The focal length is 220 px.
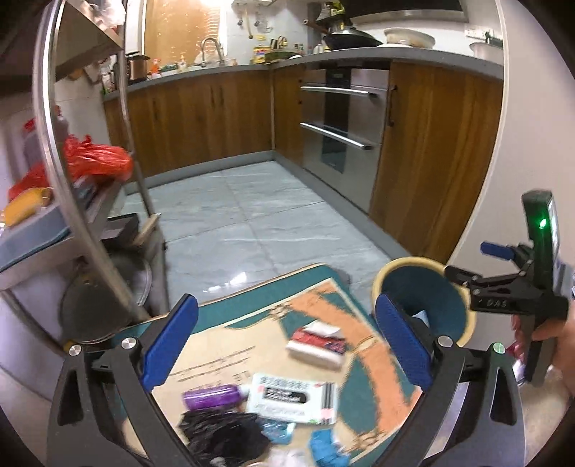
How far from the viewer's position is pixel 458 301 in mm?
389

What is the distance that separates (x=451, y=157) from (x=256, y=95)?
1364 millimetres

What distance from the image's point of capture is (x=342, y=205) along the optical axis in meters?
1.060

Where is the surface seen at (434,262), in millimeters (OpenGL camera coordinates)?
(371, -66, -453)

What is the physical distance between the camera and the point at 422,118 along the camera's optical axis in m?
0.503

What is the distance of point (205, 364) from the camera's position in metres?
0.318

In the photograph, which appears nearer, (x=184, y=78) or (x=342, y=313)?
(x=342, y=313)

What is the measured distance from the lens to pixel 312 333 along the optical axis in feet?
1.144

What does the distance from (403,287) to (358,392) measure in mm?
310

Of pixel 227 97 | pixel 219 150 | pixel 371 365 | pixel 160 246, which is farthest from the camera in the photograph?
pixel 219 150

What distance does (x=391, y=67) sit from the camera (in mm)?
511

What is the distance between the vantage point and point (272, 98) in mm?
1402

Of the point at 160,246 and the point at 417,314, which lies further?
the point at 160,246

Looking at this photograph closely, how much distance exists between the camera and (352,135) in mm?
825

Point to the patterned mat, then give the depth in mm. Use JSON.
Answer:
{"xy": [252, 316], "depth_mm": 401}

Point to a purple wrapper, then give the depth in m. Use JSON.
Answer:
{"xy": [212, 395], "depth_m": 0.251}

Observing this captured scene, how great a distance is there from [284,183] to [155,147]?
37.29 inches

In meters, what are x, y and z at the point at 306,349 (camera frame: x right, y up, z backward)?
(0.036, -0.182, -0.322)

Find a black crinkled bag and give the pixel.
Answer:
(223,435)

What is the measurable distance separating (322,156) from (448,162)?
0.700 m
